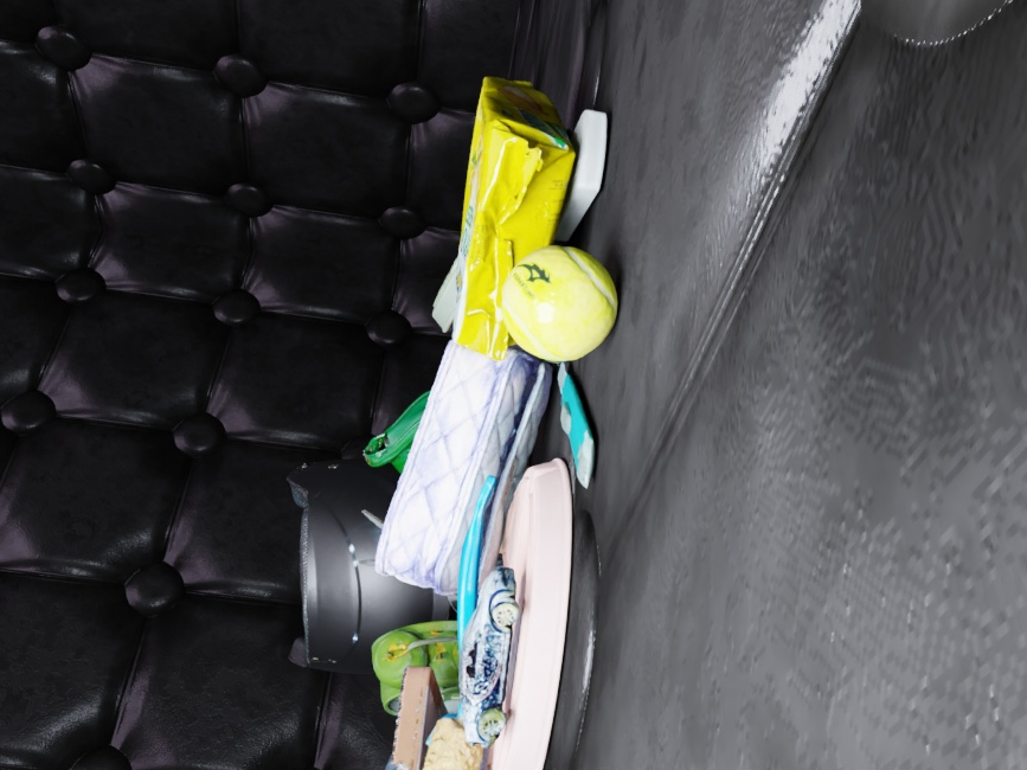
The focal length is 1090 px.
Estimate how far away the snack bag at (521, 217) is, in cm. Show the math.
Edge pixels: (532, 84), (492, 359)
Actual size: about 20.6 cm
Apparent size = sqrt((532 - 492)^2 + (359 - 84)^2) = 278 px
Depth = focal length * actual size / apparent size = 1090 * 20.6 / 278 = 80.8 cm
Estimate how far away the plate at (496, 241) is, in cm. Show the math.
Edge pixels: (532, 111), (477, 353)
Actual size: about 24.2 cm
Apparent size = sqrt((532 - 477)^2 + (353 - 111)^2) = 248 px
Depth = focal length * actual size / apparent size = 1090 * 24.2 / 248 = 106.4 cm
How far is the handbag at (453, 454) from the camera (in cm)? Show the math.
Edge pixels: (517, 349), (433, 592)
Actual size: about 19.6 cm
Apparent size = sqrt((517 - 433)^2 + (592 - 349)^2) = 257 px
Depth = focal length * actual size / apparent size = 1090 * 19.6 / 257 = 83.1 cm
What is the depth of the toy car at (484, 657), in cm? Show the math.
Edge pixels: (498, 566), (476, 743)
Actual size: about 10.7 cm
Apparent size = sqrt((498 - 476)^2 + (743 - 566)^2) = 178 px
Depth = focal length * actual size / apparent size = 1090 * 10.7 / 178 = 65.5 cm
